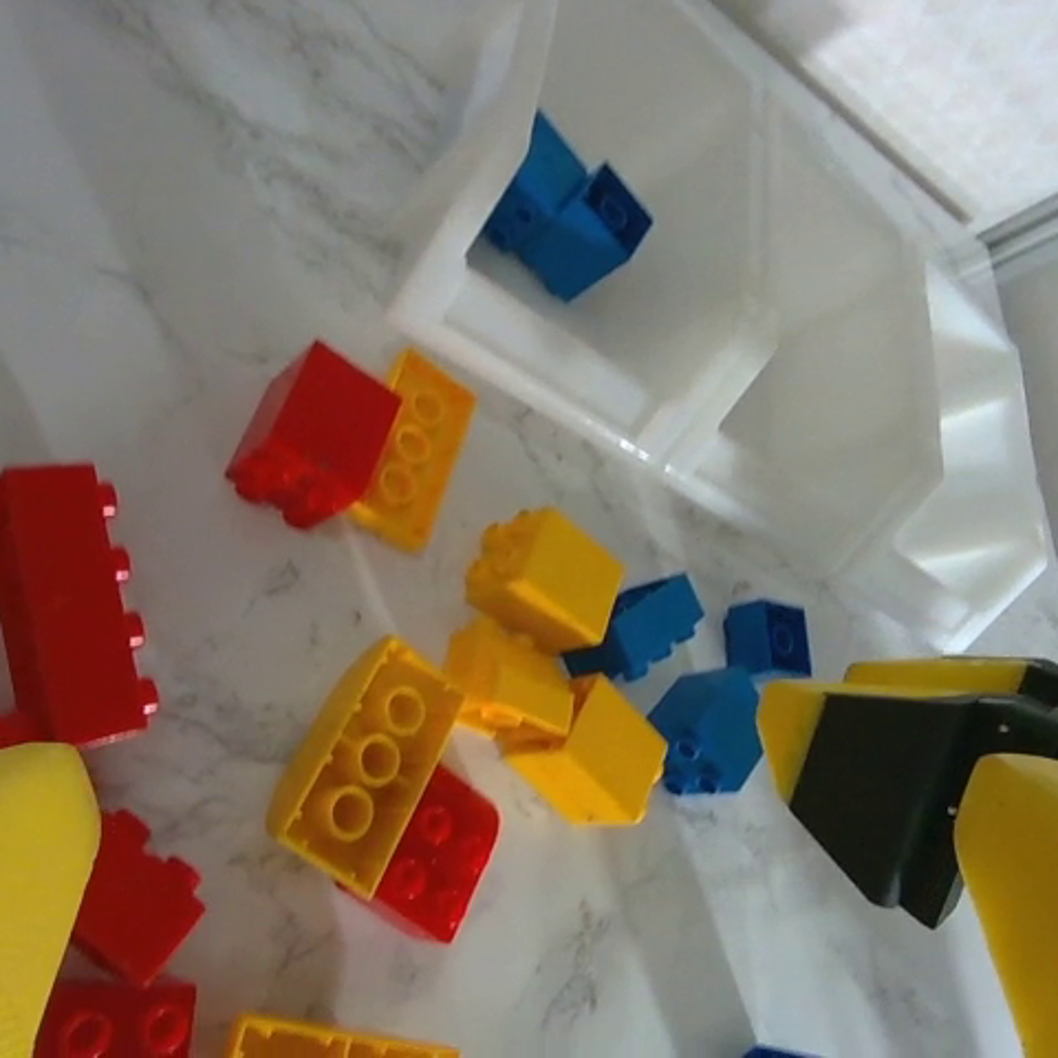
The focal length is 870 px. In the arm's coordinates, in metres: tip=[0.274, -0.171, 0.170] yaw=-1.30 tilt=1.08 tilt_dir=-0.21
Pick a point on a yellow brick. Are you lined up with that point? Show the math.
Yellow brick: at (355, 776)
Spot straight below the gripper: (140, 824)
Offset right in the picture ≈ 0.057 m
Offset up in the picture ≈ 0.015 m
Picture right, in the arm's axes = (cos(yaw), sin(yaw)) = (cos(-1.30), sin(-1.30)) = (0.267, -0.964)
Picture up, in the arm's axes = (-sin(yaw), cos(yaw)) = (0.964, 0.267)
Move = offset right · picture right + offset up · picture up = 0.057 · (0.267, -0.964) + 0.015 · (0.964, 0.267) = (0.030, -0.051) m
New position = tip + move = (0.274, -0.171) + (0.030, -0.051) = (0.304, -0.222) m
Length of the move = √(0.030² + (-0.051)²) = 0.059 m
Lined up (within 0.02 m)? 0.059 ≥ 0.02, so no
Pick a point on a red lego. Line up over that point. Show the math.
Red lego: at (307, 457)
Spot straight below the gripper: (140, 824)
Offset right in the picture ≈ 0.028 m
Offset up in the picture ≈ 0.096 m
Picture right, in the arm's axes = (cos(yaw), sin(yaw)) = (cos(-1.30), sin(-1.30)) = (0.267, -0.964)
Picture up, in the arm's axes = (-sin(yaw), cos(yaw)) = (0.964, 0.267)
Move = offset right · picture right + offset up · picture up = 0.028 · (0.267, -0.964) + 0.096 · (0.964, 0.267) = (0.100, -0.001) m
New position = tip + move = (0.274, -0.171) + (0.100, -0.001) = (0.374, -0.172) m
Length of the move = √(0.100² + (-0.001)²) = 0.100 m
Lined up before moving (within 0.02 m)? 0.100 ≥ 0.02, so no
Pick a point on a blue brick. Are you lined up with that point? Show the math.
Blue brick: at (655, 618)
Spot straight below the gripper: (140, 824)
Offset right in the picture ≈ 0.165 m
Offset up in the picture ≈ 0.077 m
Picture right, in the arm's axes = (cos(yaw), sin(yaw)) = (cos(-1.30), sin(-1.30)) = (0.267, -0.964)
Picture up, in the arm's axes = (-sin(yaw), cos(yaw)) = (0.964, 0.267)
Move = offset right · picture right + offset up · picture up = 0.165 · (0.267, -0.964) + 0.077 · (0.964, 0.267) = (0.118, -0.139) m
New position = tip + move = (0.274, -0.171) + (0.118, -0.139) = (0.392, -0.310) m
Length of the move = √(0.118² + (-0.139)²) = 0.182 m
Lined up (within 0.02 m)? 0.182 ≥ 0.02, so no
